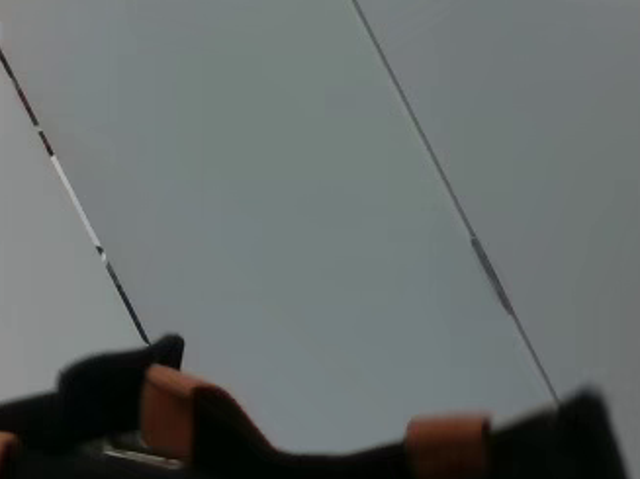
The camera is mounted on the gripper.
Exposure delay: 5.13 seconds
<question>Depth-wise, which is further back, point (x=390, y=157) or point (x=157, y=85)? Return JSON.</question>
<answer>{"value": "point (x=157, y=85)"}</answer>
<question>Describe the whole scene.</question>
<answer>A smooth grey surface fills most of the view, with two thin lines slanting down across it from left to right. Dark, blurry gripper parts with orange pieces run along the bottom edge. No separate objects stand out on the grey surface.</answer>
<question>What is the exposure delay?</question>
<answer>5.13 seconds</answer>
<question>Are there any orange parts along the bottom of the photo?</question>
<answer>Yes, there are.</answer>
<question>From the camera's point of view, which is nearer: the point at (x=545, y=32) or point (x=26, y=343)? Return JSON.</question>
<answer>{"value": "point at (x=545, y=32)"}</answer>
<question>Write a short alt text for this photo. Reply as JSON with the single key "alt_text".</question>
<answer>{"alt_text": "A plain grey surface crossed by two thin slanting lines, with black and orange gripper parts along the bottom edge"}</answer>
